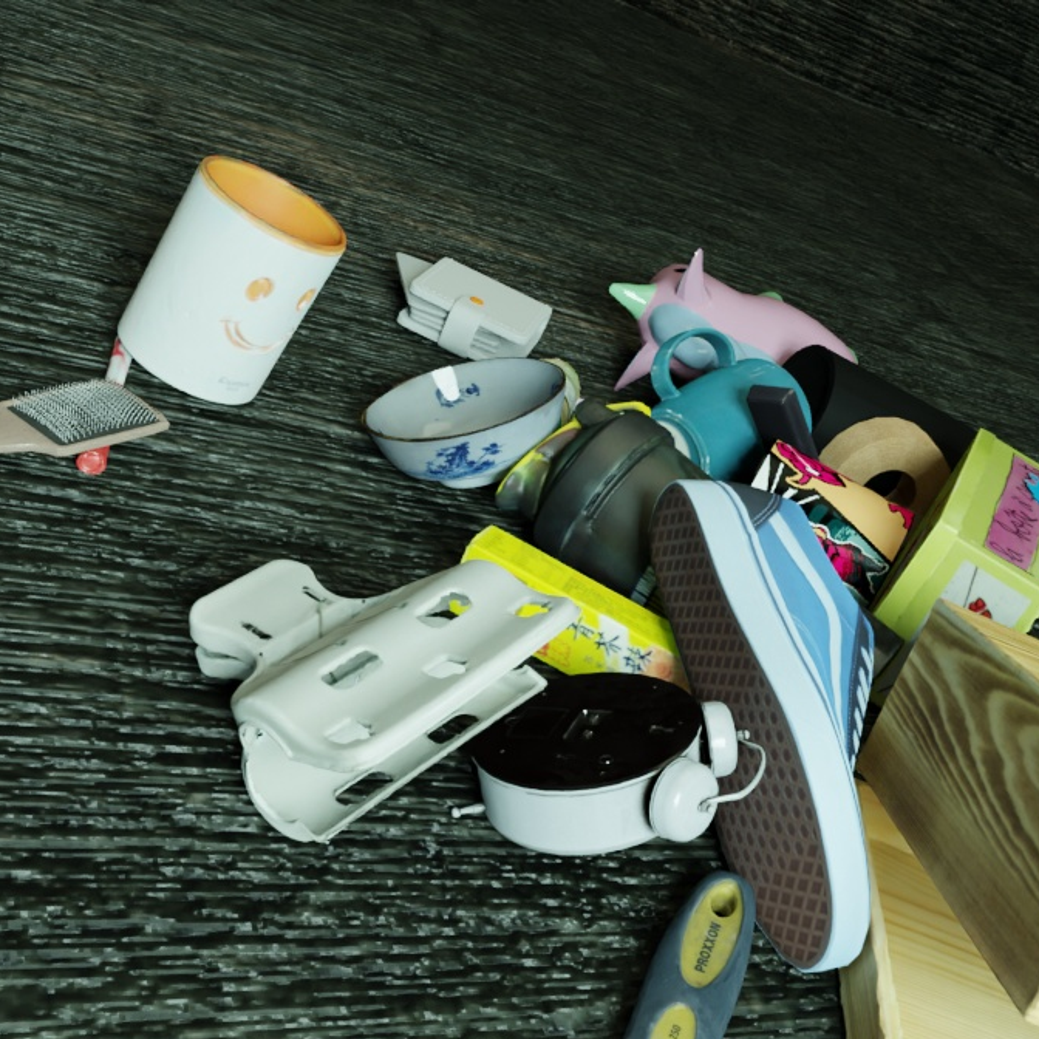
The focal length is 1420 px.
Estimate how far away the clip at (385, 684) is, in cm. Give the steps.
Edges: (190, 617), (578, 617)
True size across the view ≈ 15.4 cm
Size in the image = 578 - 190 = 388 px
Distance = focal length · true size / size in the image = 1420 · 15.4 / 388 = 56.4 cm
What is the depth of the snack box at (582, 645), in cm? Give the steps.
Edges: (460, 562), (687, 685)
True size across the view ≈ 12.8 cm
Size in the image = √((687 - 460)² + (685 - 562)²) = 258 px
Distance = focal length · true size / size in the image = 1420 · 12.8 / 258 = 70.4 cm
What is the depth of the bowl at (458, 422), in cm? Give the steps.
Edges: (366, 430), (579, 387)
True size across the view ≈ 12.3 cm
Size in the image = √((579 - 366)² + (430 - 387)²) = 217 px
Distance = focal length · true size / size in the image = 1420 · 12.3 / 217 = 80.5 cm
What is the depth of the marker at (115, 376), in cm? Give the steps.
Edges: (126, 350), (86, 474)
True size across the view ≈ 6.6 cm
Size in the image = √((126 - 86)² + (474 - 350)²) = 130 px
Distance = focal length · true size / size in the image = 1420 · 6.6 / 130 = 72.1 cm
